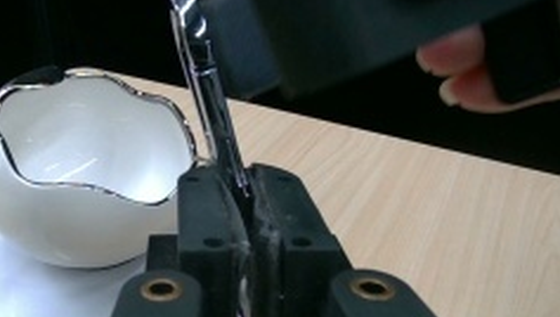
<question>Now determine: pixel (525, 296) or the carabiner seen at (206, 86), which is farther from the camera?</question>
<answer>Pixel (525, 296) is the farther one.</answer>
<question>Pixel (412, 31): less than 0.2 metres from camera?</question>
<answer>Yes</answer>
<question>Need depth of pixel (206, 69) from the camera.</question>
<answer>About 0.103 metres from the camera.</answer>
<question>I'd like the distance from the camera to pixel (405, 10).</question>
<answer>That's 0.079 metres.</answer>
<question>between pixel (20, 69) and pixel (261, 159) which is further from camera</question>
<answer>I think pixel (20, 69).</answer>
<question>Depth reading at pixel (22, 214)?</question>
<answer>I'd estimate 0.246 metres.</answer>
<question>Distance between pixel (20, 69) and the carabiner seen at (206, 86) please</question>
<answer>Looks like 1.458 metres.</answer>
